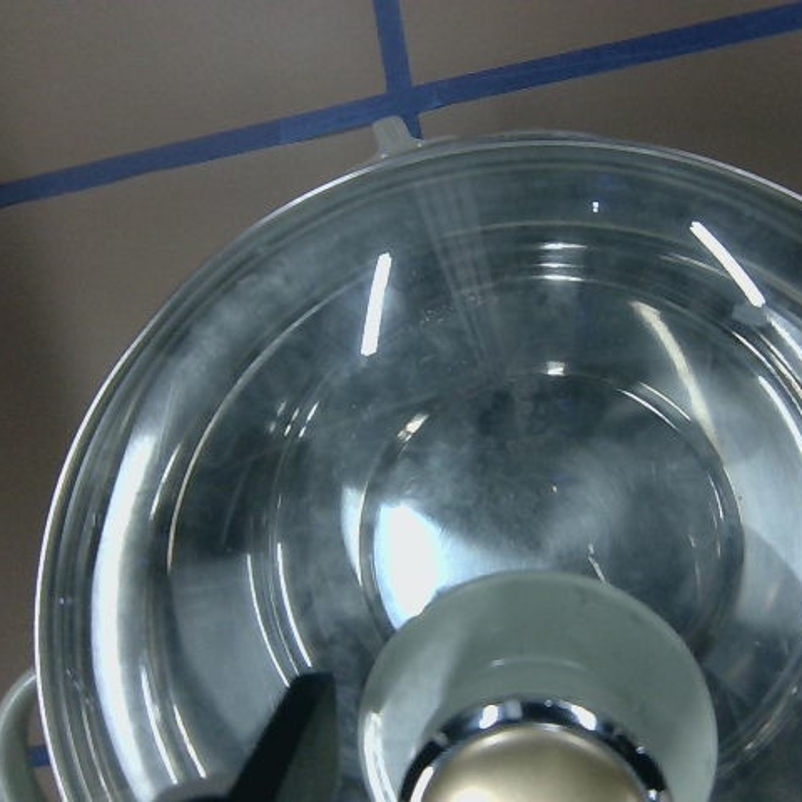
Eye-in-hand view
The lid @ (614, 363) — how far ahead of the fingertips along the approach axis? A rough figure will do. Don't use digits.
One hundred nine millimetres.
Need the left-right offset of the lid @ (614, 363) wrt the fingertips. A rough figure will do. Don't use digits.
Right: twenty-three millimetres.
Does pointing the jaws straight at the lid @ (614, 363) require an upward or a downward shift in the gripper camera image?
Up.
